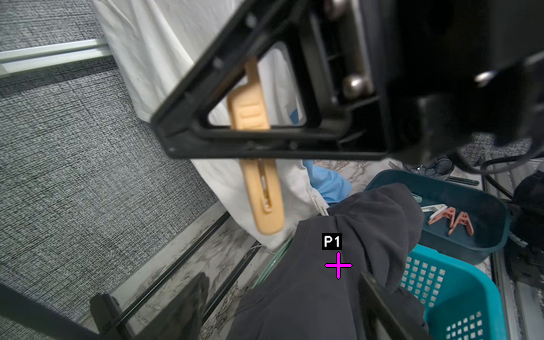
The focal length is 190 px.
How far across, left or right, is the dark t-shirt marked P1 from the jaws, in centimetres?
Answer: 9.3 cm right
